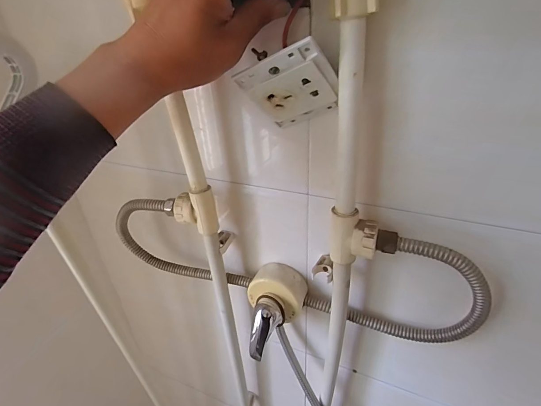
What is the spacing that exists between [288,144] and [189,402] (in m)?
0.812

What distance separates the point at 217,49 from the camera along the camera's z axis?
0.245 m

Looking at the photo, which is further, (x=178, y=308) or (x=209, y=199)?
(x=178, y=308)

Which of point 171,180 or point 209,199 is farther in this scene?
point 171,180

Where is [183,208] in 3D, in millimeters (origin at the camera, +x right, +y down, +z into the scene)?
(-110, 8, 394)

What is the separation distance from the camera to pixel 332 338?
0.416 meters

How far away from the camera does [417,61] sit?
0.273m

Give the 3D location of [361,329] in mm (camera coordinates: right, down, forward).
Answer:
(129, 180, 448)

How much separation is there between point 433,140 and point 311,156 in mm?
120

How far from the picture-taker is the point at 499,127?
10.43 inches

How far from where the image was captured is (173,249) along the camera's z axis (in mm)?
534

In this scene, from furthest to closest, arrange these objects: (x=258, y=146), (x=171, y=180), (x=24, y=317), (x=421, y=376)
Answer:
(x=421, y=376), (x=24, y=317), (x=171, y=180), (x=258, y=146)

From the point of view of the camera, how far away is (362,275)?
398mm

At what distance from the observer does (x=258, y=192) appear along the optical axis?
1.335 ft

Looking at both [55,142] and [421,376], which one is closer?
[55,142]

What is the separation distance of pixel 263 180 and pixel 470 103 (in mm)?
225

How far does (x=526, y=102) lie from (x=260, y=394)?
67.2cm

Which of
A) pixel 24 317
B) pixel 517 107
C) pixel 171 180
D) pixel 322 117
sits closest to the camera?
pixel 517 107

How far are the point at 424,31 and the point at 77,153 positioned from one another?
0.294 m

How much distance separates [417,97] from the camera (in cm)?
28.7

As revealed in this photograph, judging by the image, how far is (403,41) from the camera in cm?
26.8

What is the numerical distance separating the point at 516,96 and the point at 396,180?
117 mm

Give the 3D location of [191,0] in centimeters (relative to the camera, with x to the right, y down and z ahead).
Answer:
(-5.5, -14.0, 21.7)
